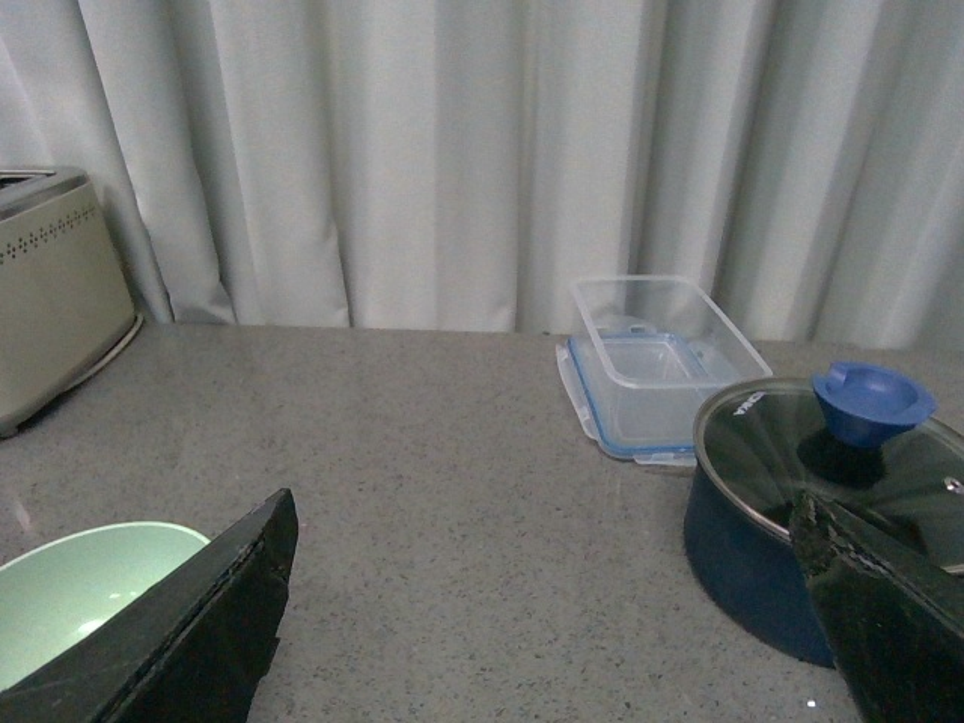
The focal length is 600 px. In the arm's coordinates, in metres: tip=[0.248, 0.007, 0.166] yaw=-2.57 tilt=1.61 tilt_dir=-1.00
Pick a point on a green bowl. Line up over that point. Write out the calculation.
Green bowl: at (76, 595)
Going straight down, the gripper lands: below the picture
Gap right in the picture ≈ -0.244 m
Gap up in the picture ≈ 0.160 m
Picture right, in the arm's axes = (cos(yaw), sin(yaw)) = (cos(-2.57), sin(-2.57)) = (-0.841, -0.541)
Picture up, in the arm's axes = (-sin(yaw), cos(yaw)) = (0.541, -0.841)
Move = gap right * picture right + gap up * picture up = -0.244 * (-0.841, -0.541) + 0.160 * (0.541, -0.841) = (0.292, -0.003) m
Goal = tip + move = (0.248, 0.007) + (0.292, -0.003) = (0.540, 0.004) m
Length of the move = sqrt(0.292^2 + (-0.003)^2) = 0.292 m
Lined up before the move (within 0.02 m)? 0.292 >= 0.02, so no
